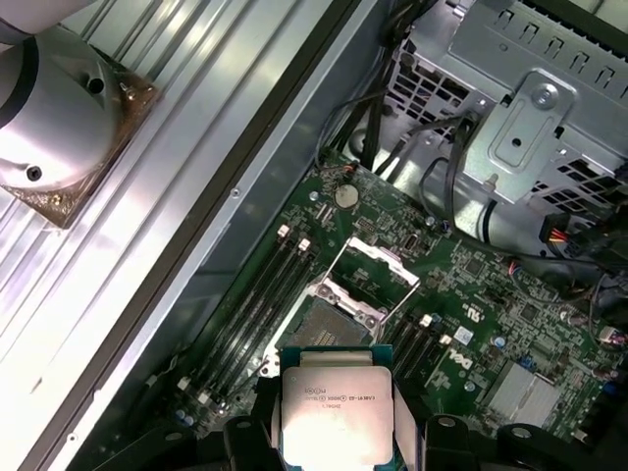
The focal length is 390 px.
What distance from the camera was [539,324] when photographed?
321 mm

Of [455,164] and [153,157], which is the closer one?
[455,164]

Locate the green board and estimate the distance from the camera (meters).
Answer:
(471, 285), 0.325 meters

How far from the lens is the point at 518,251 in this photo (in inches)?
12.45

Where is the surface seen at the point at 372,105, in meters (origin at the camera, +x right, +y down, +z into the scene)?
(0.052, -0.121, 0.346)

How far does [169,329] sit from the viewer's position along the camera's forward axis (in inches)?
9.92

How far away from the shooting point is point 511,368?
1.013 ft

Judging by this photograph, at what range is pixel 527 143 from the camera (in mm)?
250

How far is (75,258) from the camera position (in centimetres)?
36.1

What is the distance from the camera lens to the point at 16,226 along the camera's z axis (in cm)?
36.4

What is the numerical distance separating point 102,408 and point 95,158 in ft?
0.810

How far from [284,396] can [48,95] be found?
288 millimetres

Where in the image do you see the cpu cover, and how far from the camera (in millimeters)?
(384, 256), 275 millimeters

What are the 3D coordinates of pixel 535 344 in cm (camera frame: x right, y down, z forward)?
(18.4, 8.7, 31.9)

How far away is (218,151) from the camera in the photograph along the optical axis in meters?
0.362

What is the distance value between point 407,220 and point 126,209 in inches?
10.18

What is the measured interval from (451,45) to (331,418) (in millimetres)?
243

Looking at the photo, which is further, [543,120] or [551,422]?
[551,422]

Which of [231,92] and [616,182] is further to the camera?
[231,92]
